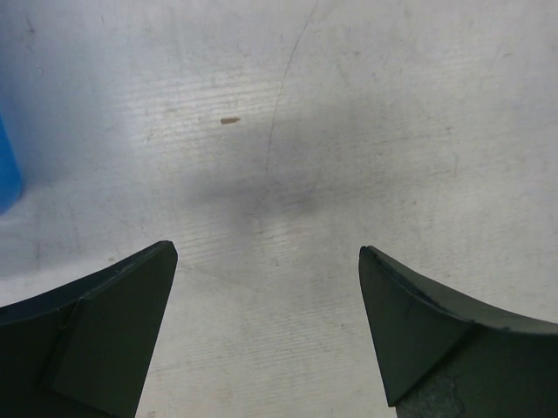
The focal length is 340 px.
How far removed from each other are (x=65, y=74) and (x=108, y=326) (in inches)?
7.03

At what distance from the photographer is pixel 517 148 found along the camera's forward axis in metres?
0.238

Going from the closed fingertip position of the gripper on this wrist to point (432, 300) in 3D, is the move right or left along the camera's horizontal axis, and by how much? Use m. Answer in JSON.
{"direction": "right", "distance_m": 0.044}

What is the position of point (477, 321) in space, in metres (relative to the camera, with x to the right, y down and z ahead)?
(0.041, 0.022, 0.069)

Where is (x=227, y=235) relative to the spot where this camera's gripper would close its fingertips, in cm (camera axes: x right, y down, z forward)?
(-2.9, -0.2, 8.7)

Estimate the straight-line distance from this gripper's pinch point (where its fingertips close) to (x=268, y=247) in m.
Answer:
0.091

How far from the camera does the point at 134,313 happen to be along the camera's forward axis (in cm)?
11.0

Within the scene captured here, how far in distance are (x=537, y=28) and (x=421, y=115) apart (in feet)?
0.298

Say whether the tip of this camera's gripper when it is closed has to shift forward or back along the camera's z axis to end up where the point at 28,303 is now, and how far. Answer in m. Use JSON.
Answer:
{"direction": "back", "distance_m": 0.067}

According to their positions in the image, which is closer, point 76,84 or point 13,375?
point 13,375

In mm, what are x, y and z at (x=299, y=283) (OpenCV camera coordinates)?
(16, 51, 249)

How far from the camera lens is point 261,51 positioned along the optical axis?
0.210 m

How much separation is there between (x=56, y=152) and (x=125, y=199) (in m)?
0.050

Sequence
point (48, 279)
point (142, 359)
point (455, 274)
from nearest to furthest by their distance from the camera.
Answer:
point (142, 359) < point (48, 279) < point (455, 274)

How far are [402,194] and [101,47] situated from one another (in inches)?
8.41

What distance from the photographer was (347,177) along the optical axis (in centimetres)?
23.3

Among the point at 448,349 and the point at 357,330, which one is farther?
the point at 357,330

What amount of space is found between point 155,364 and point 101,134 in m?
0.169

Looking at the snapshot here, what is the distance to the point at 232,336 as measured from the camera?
255mm

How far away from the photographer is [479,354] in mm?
60

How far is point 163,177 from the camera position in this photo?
0.223 metres

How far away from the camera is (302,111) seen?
221 mm

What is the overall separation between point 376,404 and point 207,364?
142 mm

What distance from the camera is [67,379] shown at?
76 millimetres

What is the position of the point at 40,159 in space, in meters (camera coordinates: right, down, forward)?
(-0.149, -0.034, 0.214)

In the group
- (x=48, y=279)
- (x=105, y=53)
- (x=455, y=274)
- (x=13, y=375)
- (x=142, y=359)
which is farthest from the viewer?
(x=455, y=274)

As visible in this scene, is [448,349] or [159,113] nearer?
[448,349]
